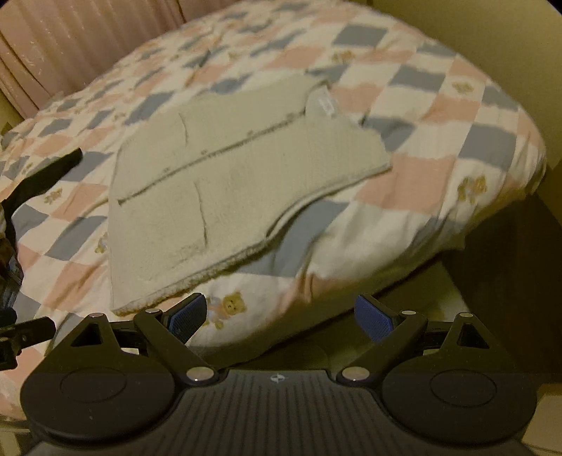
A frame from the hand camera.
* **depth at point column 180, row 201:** 16.8 in
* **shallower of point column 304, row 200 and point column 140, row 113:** point column 304, row 200
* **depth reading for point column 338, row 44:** 24.2 in
